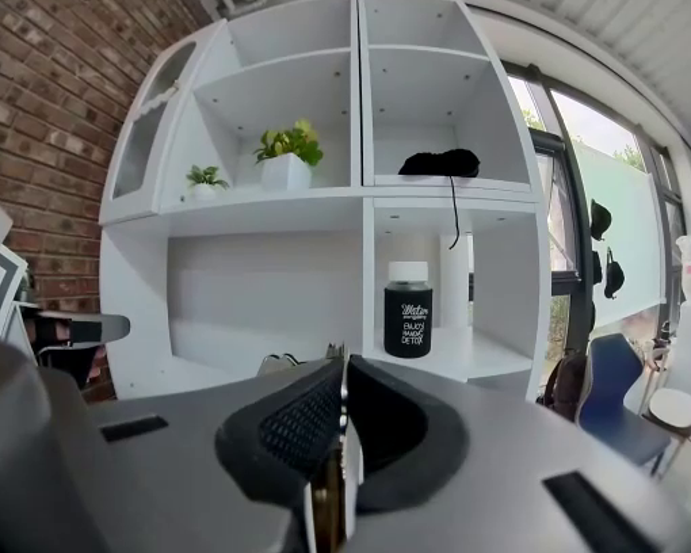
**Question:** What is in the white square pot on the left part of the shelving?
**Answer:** A leafy green plant

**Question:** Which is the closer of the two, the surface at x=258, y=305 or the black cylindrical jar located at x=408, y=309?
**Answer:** The black cylindrical jar located at x=408, y=309

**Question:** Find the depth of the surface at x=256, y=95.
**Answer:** 36.0 cm

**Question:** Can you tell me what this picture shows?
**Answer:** A gripper faces a white shelving unit holding two potted plants, a black bottle with a white lid and a dark item with a dangling cord, with a brick wall on the left and windows on the right.

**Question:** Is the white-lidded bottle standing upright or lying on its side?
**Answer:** It is standing upright.

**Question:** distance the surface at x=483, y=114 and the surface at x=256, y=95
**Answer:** 52.2 cm

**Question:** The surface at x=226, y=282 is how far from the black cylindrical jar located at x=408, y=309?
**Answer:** 60.4 cm

